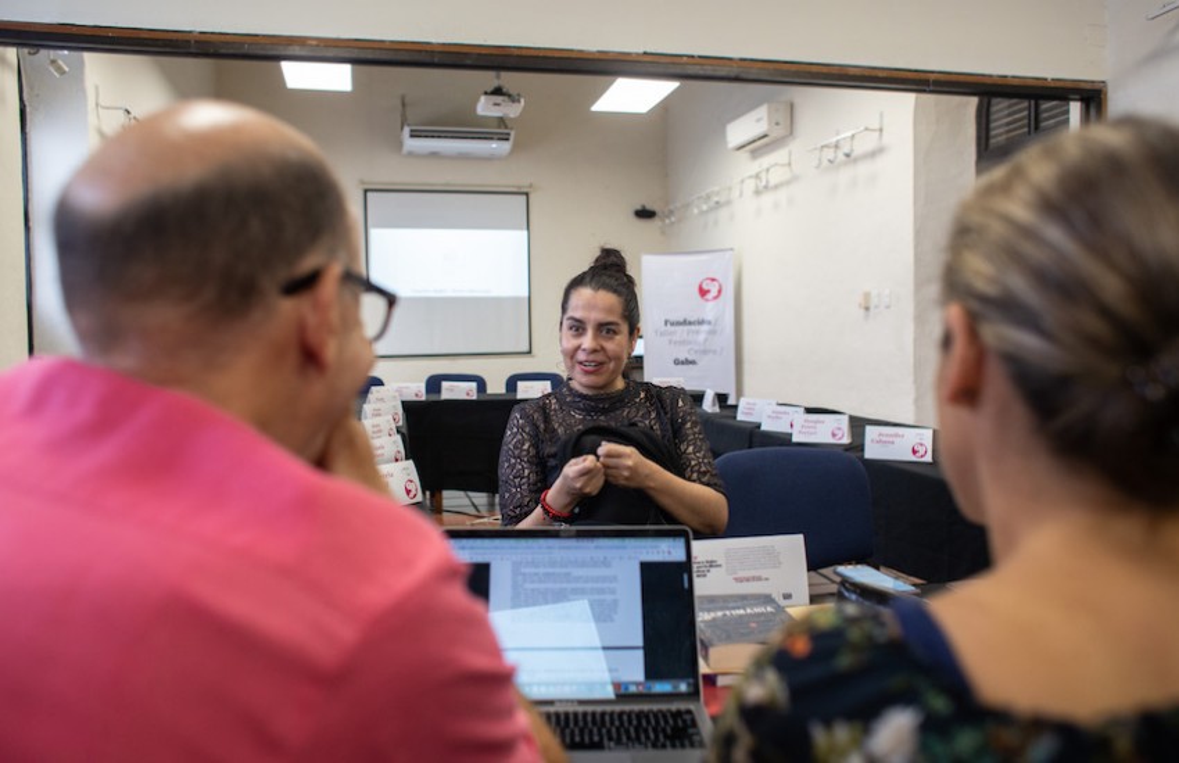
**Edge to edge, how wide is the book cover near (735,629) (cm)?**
Somewhere near 14.0 cm.

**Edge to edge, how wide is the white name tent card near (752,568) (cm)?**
Somewhere near 19.2 cm.

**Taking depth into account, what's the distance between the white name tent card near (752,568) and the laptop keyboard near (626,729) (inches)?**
Roughly 19.8 in in a straight line.

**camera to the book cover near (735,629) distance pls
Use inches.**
Estimated at 68.1 in.

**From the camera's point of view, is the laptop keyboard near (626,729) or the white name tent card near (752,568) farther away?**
It would be the white name tent card.

